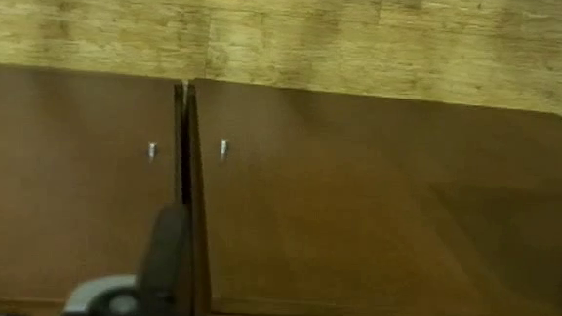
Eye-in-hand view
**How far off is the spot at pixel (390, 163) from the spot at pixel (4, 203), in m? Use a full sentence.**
A straight line from the spot at pixel (4, 203) to the spot at pixel (390, 163) would be 0.53 metres long.

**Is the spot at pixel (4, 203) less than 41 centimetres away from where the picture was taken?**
No

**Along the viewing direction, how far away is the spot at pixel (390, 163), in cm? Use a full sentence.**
The spot at pixel (390, 163) sits 102 centimetres from the camera.

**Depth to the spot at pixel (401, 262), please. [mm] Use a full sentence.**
The camera is separated from the spot at pixel (401, 262) by 739 millimetres.

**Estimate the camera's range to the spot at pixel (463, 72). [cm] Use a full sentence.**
Measured from the camera, the spot at pixel (463, 72) is 142 centimetres away.

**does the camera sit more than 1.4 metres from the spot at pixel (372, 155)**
No

